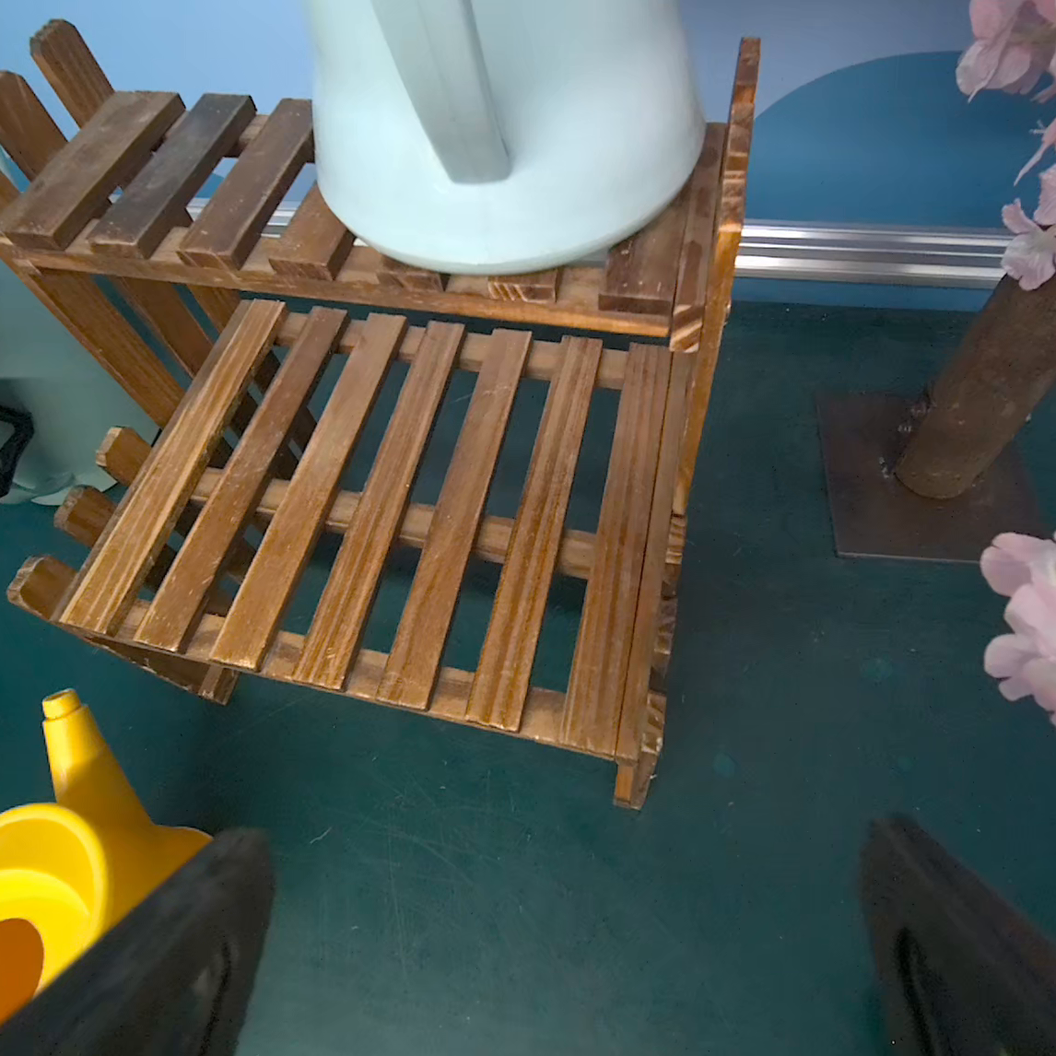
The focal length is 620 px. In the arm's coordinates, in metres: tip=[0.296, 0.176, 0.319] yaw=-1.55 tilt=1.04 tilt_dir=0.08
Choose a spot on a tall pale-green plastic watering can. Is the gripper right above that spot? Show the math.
Tall pale-green plastic watering can: at (470, 178)
Going straight down, the gripper lands at: (598, 933)
Gap right in the picture ≈ -0.025 m
Gap up in the picture ≈ 0.170 m
Picture right, in the arm's axes = (cos(yaw), sin(yaw)) = (cos(-1.55), sin(-1.55)) = (0.021, -1.000)
Picture up, in the arm's axes = (-sin(yaw), cos(yaw)) = (1.000, 0.021)
Move = gap right × picture right + gap up × picture up = -0.025 × (0.021, -1.000) + 0.170 × (1.000, 0.021) = (0.169, 0.029) m
New position = tip + move = (0.296, 0.176) + (0.169, 0.029) = (0.465, 0.205) m
Distance to move = √(0.169² + 0.029²) = 0.171 m
Lined up (within 0.02 m)? 0.171 ≥ 0.02, so no
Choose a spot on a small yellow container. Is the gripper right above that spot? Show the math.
Small yellow container: at (58, 865)
Going straight down, the gripper lands at: (598, 933)
Gap right in the picture ≈ -0.244 m
Gap up in the picture ≈ 0.020 m
Picture right, in the arm's axes = (cos(yaw), sin(yaw)) = (cos(-1.55), sin(-1.55)) = (0.021, -1.000)
Picture up, in the arm's axes = (-sin(yaw), cos(yaw)) = (1.000, 0.021)
Move = gap right × picture right + gap up × picture up = -0.244 × (0.021, -1.000) + 0.020 × (1.000, 0.021) = (0.015, 0.244) m
New position = tip + move = (0.296, 0.176) + (0.015, 0.244) = (0.311, 0.420) m
Distance to move = √(0.015² + 0.244²) = 0.244 m
Lined up (within 0.02 m)? 0.244 ≥ 0.02, so no
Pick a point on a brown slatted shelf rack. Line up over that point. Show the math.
Brown slatted shelf rack: at (175, 596)
Going straight down, the gripper lands at: (598, 933)
Gap right in the picture ≈ -0.199 m
Gap up in the picture ≈ 0.127 m
Picture right, in the arm's axes = (cos(yaw), sin(yaw)) = (cos(-1.55), sin(-1.55)) = (0.021, -1.000)
Picture up, in the arm's axes = (-sin(yaw), cos(yaw)) = (1.000, 0.021)
Move = gap right × picture right + gap up × picture up = -0.199 × (0.021, -1.000) + 0.127 × (1.000, 0.021) = (0.123, 0.202) m
New position = tip + move = (0.296, 0.176) + (0.123, 0.202) = (0.419, 0.378) m
Distance to move = √(0.123² + 0.202²) = 0.237 m
Lined up to begin with (within 0.02 m)? 0.237 ≥ 0.02, so no
